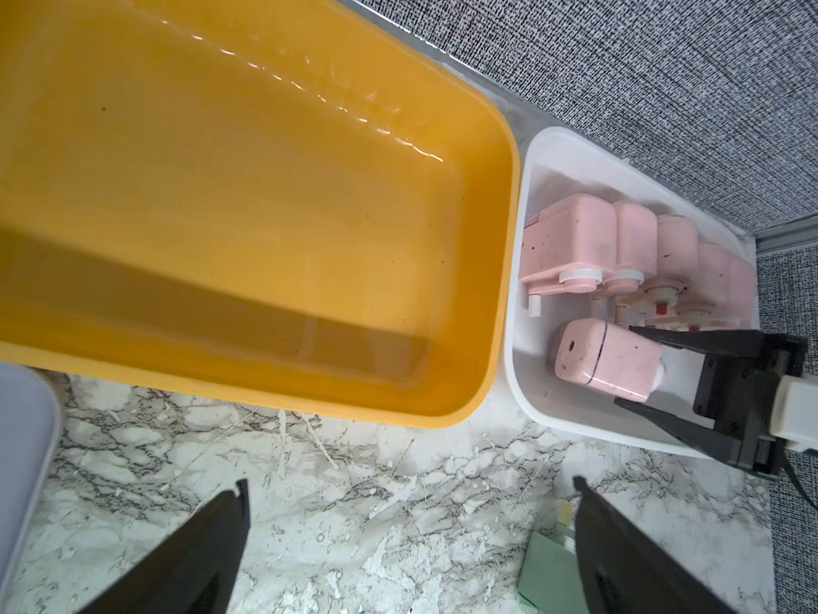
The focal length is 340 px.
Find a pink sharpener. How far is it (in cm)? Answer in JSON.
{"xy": [607, 359], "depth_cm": 29.9}
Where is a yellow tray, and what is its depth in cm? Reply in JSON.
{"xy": [208, 203], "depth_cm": 24.7}
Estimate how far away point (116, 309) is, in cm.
22.0
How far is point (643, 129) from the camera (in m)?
0.445
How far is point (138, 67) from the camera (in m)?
0.236
